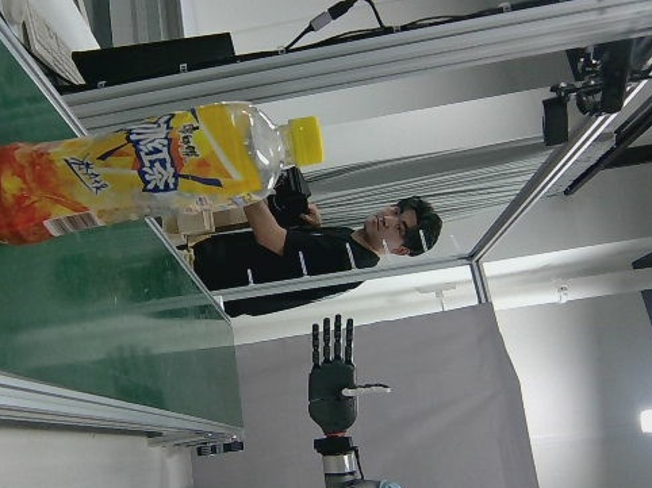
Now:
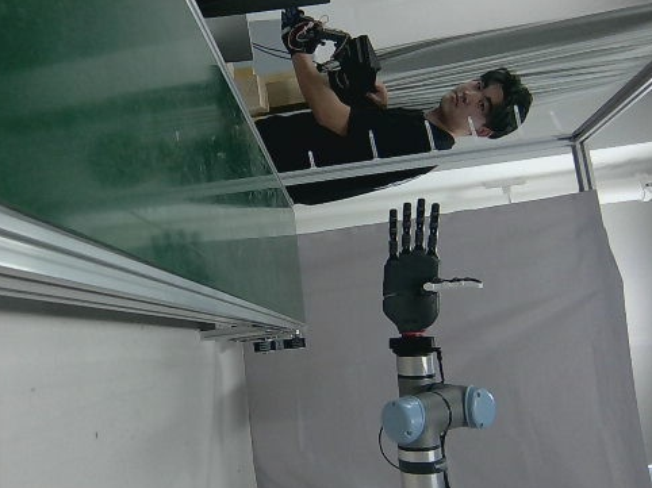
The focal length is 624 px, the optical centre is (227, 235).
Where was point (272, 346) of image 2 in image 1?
[213, 450]
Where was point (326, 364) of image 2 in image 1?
[266, 465]
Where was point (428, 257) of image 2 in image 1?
[345, 366]
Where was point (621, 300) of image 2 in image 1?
[519, 399]
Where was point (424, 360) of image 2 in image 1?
[345, 458]
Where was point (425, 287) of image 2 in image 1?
[343, 392]
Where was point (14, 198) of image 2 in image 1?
[19, 368]
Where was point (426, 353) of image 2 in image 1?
[346, 452]
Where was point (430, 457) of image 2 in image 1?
out of view
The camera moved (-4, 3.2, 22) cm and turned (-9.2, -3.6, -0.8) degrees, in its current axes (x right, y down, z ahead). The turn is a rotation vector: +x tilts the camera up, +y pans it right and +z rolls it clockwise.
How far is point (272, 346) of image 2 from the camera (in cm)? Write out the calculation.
Same point in image 1: (213, 450)
Lens distortion: small
Without the rotation = (213, 450) rotated by (9.2, 3.6, 0.8) degrees = (250, 343)
Parallax in x = 250 - 272 = -22 px
Pixels from centre = 250 - 227 = 23 px
Depth = (focal length × move right - pixels from centre × move ahead) / parallax = (624 × (-4) - 23 × 22) / (-22) = (-2496 - 506) / (-22) = -3002 / (-22) = 136.5 cm
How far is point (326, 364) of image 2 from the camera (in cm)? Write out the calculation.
Same point in image 1: (266, 465)
Lens distortion: small
Without the rotation = (266, 465) rotated by (9.2, 3.6, 0.8) degrees = (301, 358)
Parallax in x = 301 - 326 = -25 px
Pixels from centre = 301 - 227 = 74 px
Depth = (focal length × move right - pixels from centre × move ahead) / parallax = (624 × (-4) - 74 × 22) / (-25) = (-2496 - 1628) / (-25) = -4124 / (-25) = 165.0 cm
